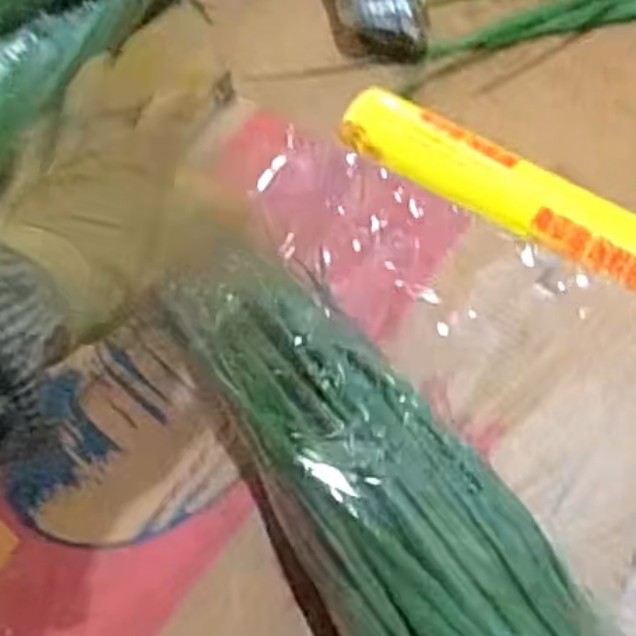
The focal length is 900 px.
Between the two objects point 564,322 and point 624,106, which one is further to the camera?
point 624,106

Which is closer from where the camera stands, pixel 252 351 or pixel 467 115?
pixel 252 351

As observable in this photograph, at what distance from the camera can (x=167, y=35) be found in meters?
0.922

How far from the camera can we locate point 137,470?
0.526m

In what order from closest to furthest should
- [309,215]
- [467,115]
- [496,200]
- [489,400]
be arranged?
[489,400] → [309,215] → [496,200] → [467,115]

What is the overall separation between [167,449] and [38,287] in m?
0.199

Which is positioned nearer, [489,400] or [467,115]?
[489,400]

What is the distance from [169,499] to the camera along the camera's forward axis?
520 mm

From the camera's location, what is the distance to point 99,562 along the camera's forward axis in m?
0.503

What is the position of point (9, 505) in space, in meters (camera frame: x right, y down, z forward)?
(-0.168, 0.101, 0.505)

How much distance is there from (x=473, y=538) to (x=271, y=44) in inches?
25.29

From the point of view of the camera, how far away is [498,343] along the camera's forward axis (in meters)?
0.558

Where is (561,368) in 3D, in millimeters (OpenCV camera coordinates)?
(147, 30, 544)

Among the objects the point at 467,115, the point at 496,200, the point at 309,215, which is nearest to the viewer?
the point at 309,215

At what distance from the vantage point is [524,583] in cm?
40.6

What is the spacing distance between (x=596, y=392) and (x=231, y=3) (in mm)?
643

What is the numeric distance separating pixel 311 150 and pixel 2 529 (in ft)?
1.051

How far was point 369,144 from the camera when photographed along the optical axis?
746 millimetres

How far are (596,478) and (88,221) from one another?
0.310m

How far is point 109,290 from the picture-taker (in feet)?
1.279

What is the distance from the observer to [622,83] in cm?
87.9

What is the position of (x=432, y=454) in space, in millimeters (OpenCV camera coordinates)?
(55, 66, 438)

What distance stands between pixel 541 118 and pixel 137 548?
22.49 inches
